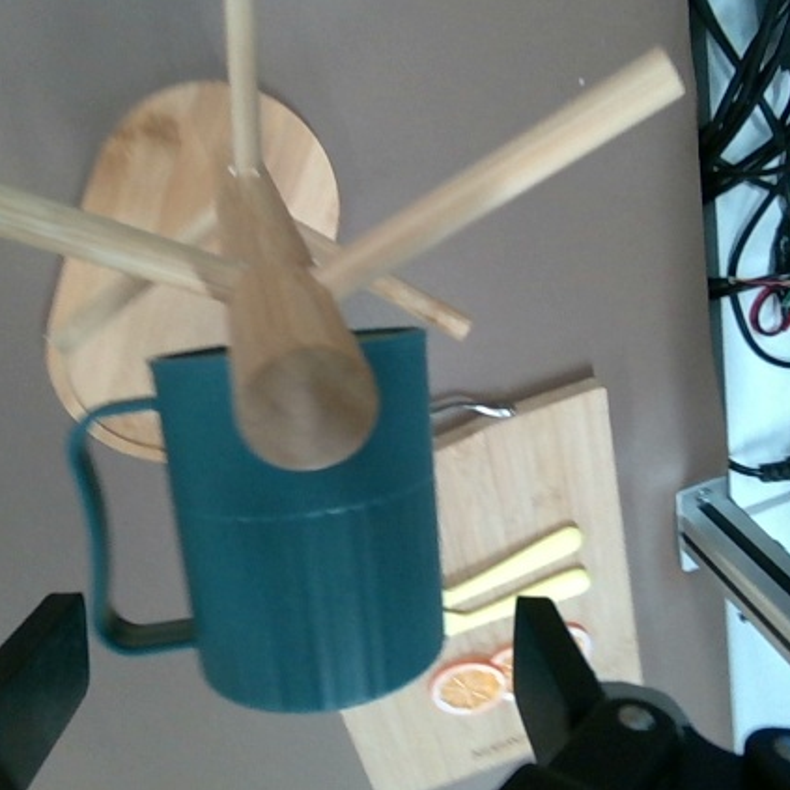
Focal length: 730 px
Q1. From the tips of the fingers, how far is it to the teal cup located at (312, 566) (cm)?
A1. Close to 2.5 centimetres.

